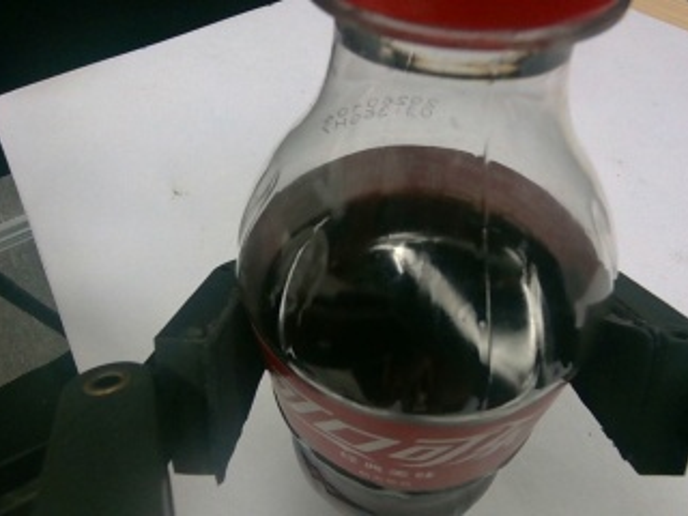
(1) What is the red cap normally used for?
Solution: It closes the container so that its contents do not spill.
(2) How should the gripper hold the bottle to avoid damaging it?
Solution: Grip it gently but firmly around its sides, without squeezing hard enough to crush it.
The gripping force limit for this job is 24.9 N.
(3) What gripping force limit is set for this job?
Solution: 24.9 N
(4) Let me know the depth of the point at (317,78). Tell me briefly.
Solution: The point at (317,78) has a depth from the camera of 14.2 in.
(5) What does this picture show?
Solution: A clear bottle of dark liquid with a red cap and red label is held between two black gripper fingers above a white surface.
